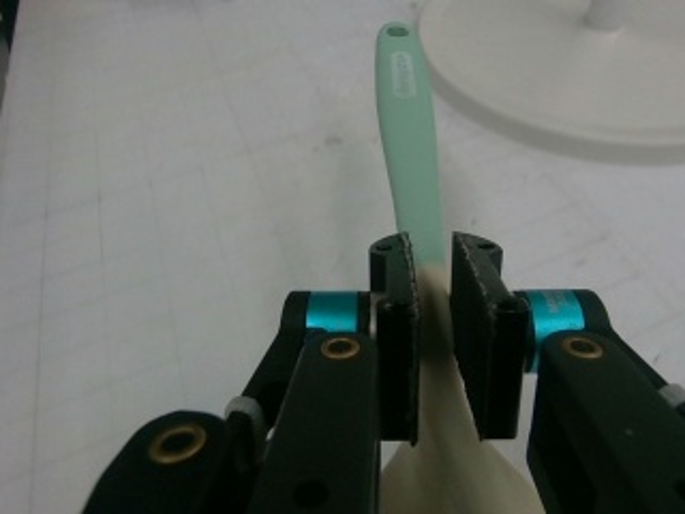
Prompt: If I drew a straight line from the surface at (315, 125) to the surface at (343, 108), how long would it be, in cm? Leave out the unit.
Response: 1.9

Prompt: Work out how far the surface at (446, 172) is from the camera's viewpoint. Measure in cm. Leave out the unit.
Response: 21.0

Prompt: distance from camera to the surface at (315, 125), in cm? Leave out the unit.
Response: 24.2

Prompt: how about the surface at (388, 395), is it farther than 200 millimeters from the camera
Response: No

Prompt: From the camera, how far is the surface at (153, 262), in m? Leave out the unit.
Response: 0.200

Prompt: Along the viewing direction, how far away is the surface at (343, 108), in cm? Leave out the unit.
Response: 24.8

